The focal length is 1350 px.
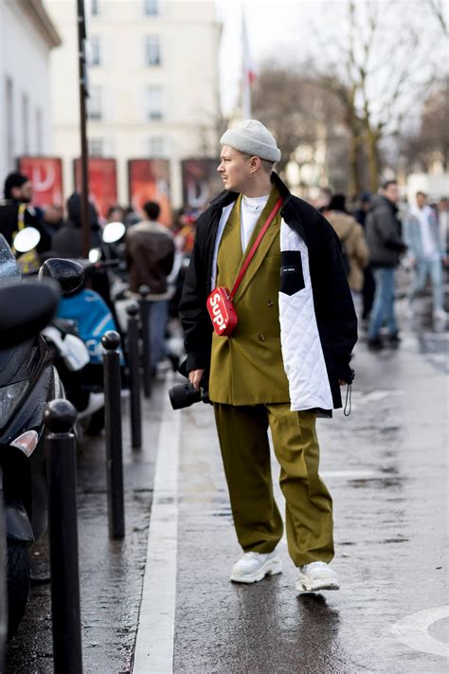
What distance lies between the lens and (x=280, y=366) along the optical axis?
5629 millimetres

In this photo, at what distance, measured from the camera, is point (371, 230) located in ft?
53.7

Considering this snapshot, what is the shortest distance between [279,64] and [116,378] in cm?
6296

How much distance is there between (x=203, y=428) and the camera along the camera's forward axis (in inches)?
411

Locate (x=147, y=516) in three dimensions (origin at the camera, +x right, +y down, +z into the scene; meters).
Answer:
(-0.41, 0.96, 7.22)

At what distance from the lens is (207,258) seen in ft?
19.1

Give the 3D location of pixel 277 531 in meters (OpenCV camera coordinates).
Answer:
(0.23, 0.86, 5.95)

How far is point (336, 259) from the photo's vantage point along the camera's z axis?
18.4 feet

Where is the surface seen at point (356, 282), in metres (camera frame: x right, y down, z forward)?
(1.42, -0.58, 14.48)

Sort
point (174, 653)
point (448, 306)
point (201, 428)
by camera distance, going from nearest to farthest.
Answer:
point (174, 653) < point (201, 428) < point (448, 306)

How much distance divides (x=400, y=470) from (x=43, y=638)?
3696mm

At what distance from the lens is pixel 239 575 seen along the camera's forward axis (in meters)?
5.81

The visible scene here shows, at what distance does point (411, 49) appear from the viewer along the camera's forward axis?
3884 cm

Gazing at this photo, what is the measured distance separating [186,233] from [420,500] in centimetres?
1653

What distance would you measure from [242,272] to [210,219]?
323mm

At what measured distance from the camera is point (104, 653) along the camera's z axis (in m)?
4.93

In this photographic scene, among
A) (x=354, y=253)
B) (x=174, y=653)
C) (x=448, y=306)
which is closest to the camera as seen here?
(x=174, y=653)

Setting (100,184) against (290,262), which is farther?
(100,184)

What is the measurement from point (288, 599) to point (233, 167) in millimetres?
1815

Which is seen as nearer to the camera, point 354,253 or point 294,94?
point 354,253

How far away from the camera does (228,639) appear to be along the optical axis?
16.6ft

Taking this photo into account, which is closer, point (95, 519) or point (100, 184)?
point (95, 519)

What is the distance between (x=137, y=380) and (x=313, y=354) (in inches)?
159
